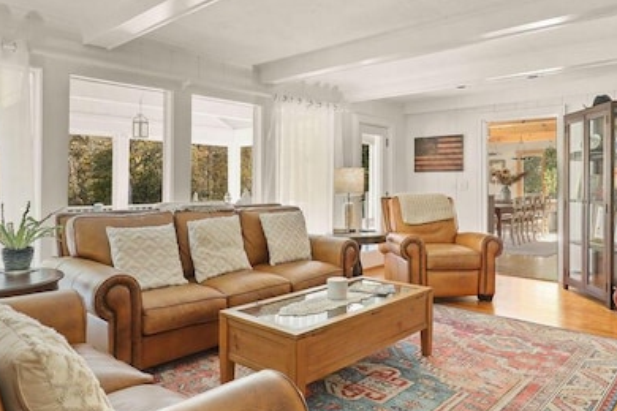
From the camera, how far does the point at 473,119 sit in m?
6.07

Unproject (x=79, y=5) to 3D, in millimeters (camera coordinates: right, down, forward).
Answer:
(-1505, -1331, 3189)

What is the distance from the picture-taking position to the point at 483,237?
15.1 feet

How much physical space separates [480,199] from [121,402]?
17.4 ft

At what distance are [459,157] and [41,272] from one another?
4.95m

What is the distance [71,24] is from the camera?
3510 mm

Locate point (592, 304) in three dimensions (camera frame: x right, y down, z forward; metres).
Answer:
(2.64, 0.91, 4.40)

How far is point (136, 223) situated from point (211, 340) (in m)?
0.95

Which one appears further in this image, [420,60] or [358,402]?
[420,60]

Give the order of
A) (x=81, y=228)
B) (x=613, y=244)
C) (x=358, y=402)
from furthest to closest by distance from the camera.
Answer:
(x=613, y=244) → (x=81, y=228) → (x=358, y=402)

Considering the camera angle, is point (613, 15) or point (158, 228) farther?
point (158, 228)

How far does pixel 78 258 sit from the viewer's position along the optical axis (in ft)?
10.4

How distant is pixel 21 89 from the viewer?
3288 mm

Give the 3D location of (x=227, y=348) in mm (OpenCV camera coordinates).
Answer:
(-415, 732, 2571)

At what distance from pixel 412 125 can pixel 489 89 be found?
4.33 ft

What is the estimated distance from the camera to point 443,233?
16.4 feet

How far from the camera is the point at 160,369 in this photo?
9.71ft

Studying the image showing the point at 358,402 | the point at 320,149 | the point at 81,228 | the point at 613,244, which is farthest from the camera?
the point at 320,149

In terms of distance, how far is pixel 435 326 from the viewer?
3717mm

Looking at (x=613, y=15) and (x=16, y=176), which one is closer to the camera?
(x=613, y=15)

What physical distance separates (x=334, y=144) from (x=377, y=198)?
1.28 metres

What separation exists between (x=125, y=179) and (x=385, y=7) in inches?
125

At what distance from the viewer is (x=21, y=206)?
335 centimetres
